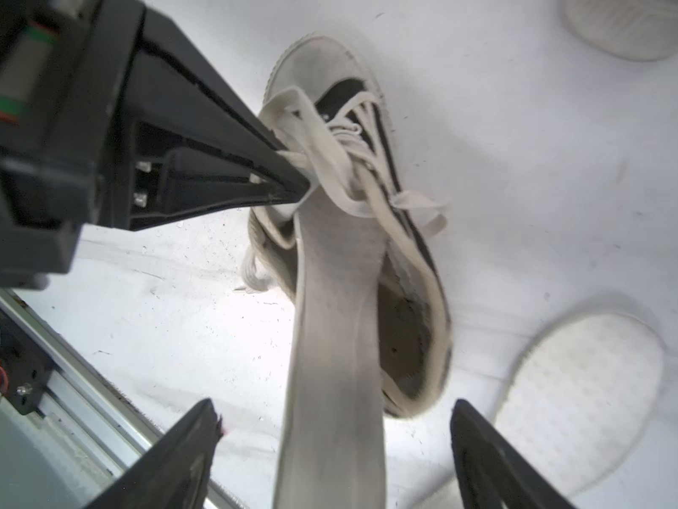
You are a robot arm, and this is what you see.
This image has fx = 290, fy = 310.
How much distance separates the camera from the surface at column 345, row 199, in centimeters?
13.6cm.
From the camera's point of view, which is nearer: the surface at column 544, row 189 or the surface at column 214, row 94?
The surface at column 214, row 94.
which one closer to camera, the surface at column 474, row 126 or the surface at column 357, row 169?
The surface at column 357, row 169.
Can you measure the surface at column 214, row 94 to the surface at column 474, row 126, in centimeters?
17.7cm.
